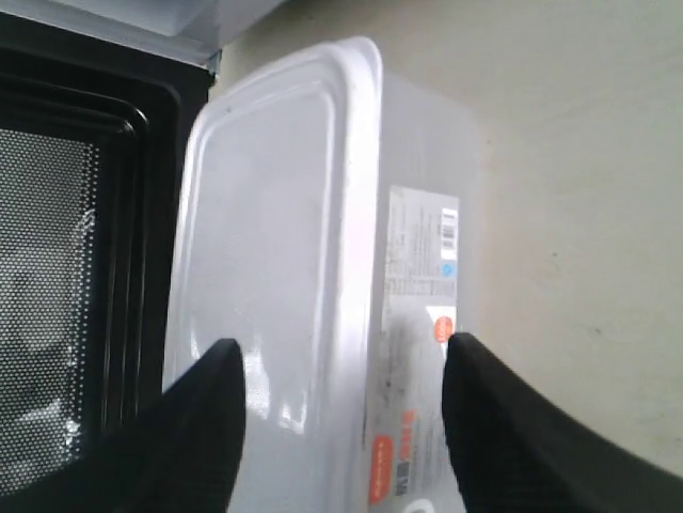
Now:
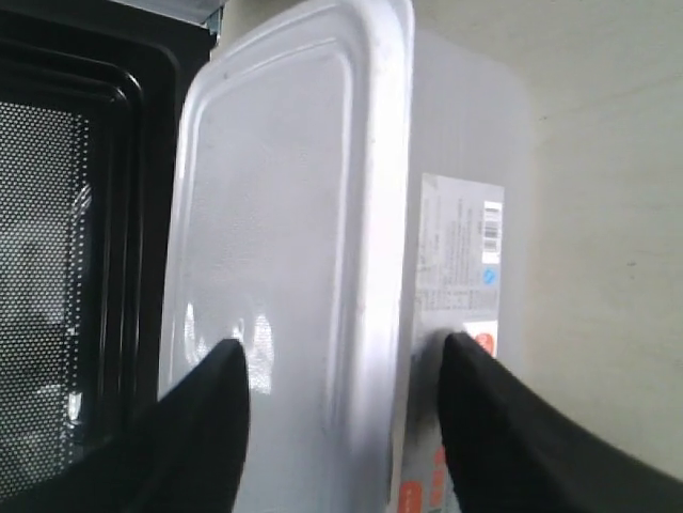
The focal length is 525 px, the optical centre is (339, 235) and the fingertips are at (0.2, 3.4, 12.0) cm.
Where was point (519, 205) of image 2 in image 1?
[472, 213]
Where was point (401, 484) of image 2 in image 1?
[374, 438]
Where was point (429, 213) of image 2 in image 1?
[396, 217]
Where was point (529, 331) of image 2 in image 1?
[482, 315]
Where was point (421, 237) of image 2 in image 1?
[389, 237]
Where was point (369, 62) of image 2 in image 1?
[347, 100]
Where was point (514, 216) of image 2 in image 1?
[469, 221]
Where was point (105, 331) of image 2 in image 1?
[108, 359]
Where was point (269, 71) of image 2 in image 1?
[266, 105]
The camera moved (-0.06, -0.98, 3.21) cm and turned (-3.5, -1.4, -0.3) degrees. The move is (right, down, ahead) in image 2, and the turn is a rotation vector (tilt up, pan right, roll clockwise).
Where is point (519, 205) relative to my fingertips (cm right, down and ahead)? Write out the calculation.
Same point in image 1: (472, 213)
Lens distortion: small
Corrected for the turn = (472, 213) rotated by (3.5, 1.4, 0.3) degrees = (487, 181)
Shift in x = 487 - 519 = -32 px
Pixels from centre = 487 - 339 = 148 px
Depth = (focal length × move right - pixels from centre × move ahead) / shift = (525 × (-0.06) - 148 × 3.21) / (-32) = (-31.5 - 475.08) / (-32) = -506.58 / (-32) = 15.8 cm
Right of the camera = (x - centre x) × depth / focal length = (519 - 339) × 15.8 / 525 = 5.4 cm
Down from the camera = (y - centre y) × depth / focal length = (205 - 235) × 15.8 / 525 = -0.9 cm
Offset = (right, down, depth) - fingertips = (5.4, -0.9, 15.8) - (0.2, 3.4, 12.0) = (5.2, -4.3, 3.8) cm
Between the fingers? no
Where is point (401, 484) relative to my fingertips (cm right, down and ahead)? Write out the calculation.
Same point in image 1: (374, 438)
Lens distortion: small
Corrected for the turn = (374, 438) rotated by (3.5, 1.4, 0.3) degrees = (385, 402)
Shift in y = 402 - 484 = -82 px
Pixels from centre = 402 - 235 = 167 px
Depth = (focal length × move down - pixels from centre × move ahead) / shift = (525 × (-0.98) - 167 × 3.21) / (-82) = (-514.5 - 536.07) / (-82) = -1050.57 / (-82) = 12.8 cm
Right of the camera = (x - centre x) × depth / focal length = (401 - 339) × 12.8 / 525 = 1.5 cm
Down from the camera = (y - centre y) × depth / focal length = (484 - 235) × 12.8 / 525 = 6.1 cm
Offset = (right, down, depth) - fingertips = (1.5, 6.1, 12.8) - (0.2, 3.4, 12.0) = (1.3, 2.7, 0.8) cm
Between the fingers? no
